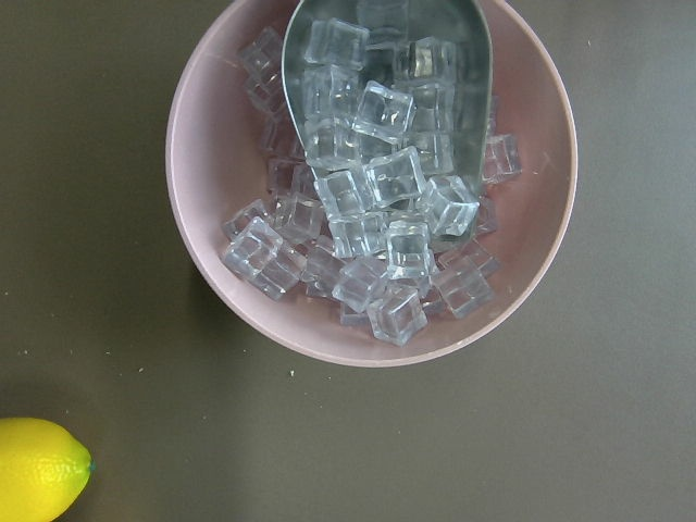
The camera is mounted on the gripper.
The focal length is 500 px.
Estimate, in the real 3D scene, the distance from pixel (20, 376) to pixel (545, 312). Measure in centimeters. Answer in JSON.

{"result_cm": 35.6}

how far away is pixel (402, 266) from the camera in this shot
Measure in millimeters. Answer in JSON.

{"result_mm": 258}

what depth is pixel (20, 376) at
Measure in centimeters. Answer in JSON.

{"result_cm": 32.6}

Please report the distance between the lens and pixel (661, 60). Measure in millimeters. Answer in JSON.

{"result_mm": 358}

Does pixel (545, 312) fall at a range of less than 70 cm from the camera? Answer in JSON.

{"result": true}

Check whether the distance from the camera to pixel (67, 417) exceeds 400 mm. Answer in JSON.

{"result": false}

